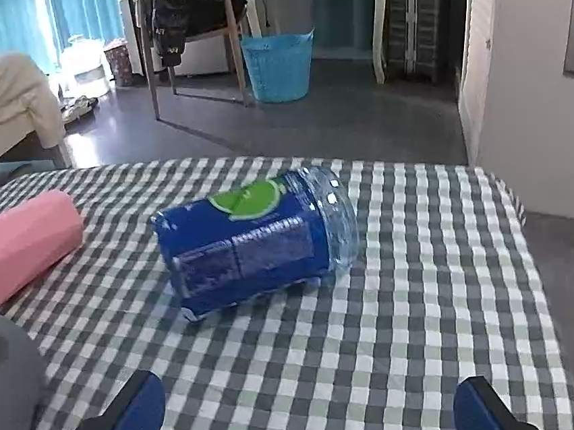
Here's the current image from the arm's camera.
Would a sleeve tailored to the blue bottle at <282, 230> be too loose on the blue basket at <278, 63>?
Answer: No
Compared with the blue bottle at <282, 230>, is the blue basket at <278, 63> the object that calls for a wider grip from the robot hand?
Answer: Yes
